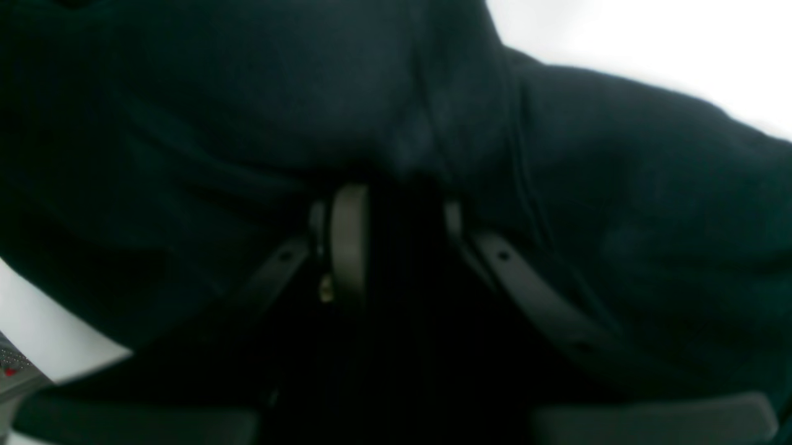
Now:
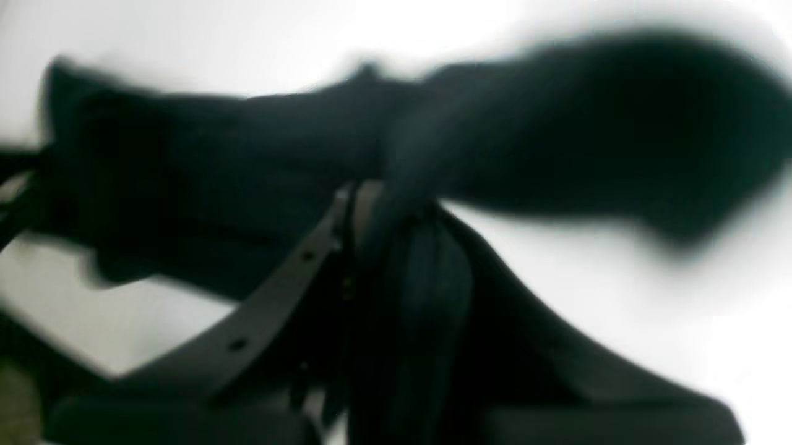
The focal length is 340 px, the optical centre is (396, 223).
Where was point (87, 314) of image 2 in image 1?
out of view
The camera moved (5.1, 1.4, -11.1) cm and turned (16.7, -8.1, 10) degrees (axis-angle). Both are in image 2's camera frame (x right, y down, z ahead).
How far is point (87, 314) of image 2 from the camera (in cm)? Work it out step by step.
In image 1: out of view, so can't triangulate
Depth by eye: about 32.2 cm
